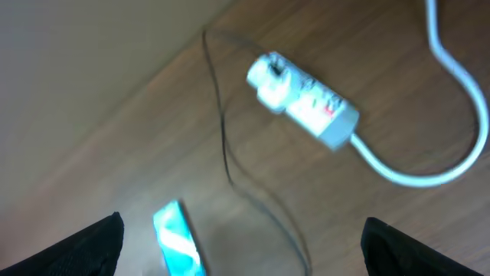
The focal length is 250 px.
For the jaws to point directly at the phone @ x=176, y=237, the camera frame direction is down.
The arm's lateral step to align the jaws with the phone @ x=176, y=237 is twelve centimetres to the left.
